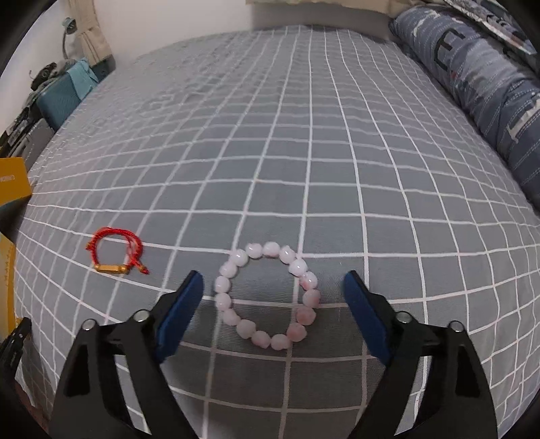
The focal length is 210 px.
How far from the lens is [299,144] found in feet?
0.75

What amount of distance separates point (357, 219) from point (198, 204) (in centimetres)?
14.1

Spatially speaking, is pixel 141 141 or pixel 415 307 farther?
pixel 141 141

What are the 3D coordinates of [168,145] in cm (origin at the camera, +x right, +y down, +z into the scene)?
(-14.9, -10.5, 25.1)

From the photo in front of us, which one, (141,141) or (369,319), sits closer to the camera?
(369,319)

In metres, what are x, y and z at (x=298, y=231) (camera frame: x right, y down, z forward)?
(0.019, 0.009, 0.162)

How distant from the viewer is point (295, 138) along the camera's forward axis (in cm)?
23.8

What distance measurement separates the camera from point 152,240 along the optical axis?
0.16m

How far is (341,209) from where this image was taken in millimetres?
172

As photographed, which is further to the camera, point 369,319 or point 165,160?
point 165,160

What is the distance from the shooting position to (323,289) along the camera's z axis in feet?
0.44

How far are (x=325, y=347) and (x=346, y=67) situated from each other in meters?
0.58

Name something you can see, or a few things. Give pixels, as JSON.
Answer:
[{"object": "dark blue patterned pillow", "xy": [479, 84]}, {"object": "teal case", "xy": [68, 95]}, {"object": "red cord bracelet", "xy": [115, 251]}, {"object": "pink bead bracelet", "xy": [267, 295]}]

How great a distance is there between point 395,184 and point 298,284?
0.14 meters

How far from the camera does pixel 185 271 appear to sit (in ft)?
0.48

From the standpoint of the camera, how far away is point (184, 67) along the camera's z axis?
499 millimetres

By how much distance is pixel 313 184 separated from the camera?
0.19 metres

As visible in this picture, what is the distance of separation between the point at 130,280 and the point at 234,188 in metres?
0.13
